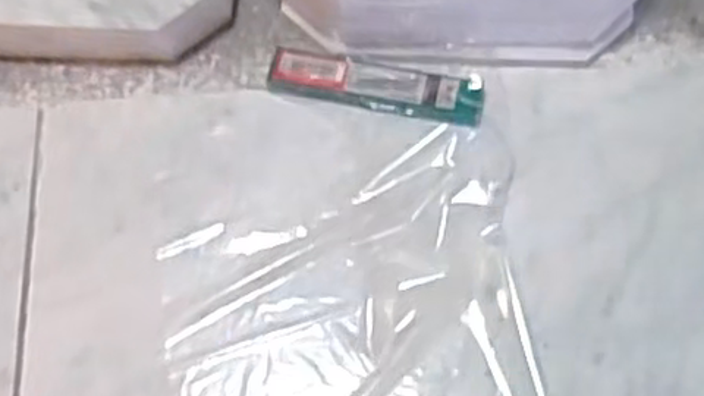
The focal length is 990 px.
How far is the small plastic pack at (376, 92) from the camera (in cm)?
52.3
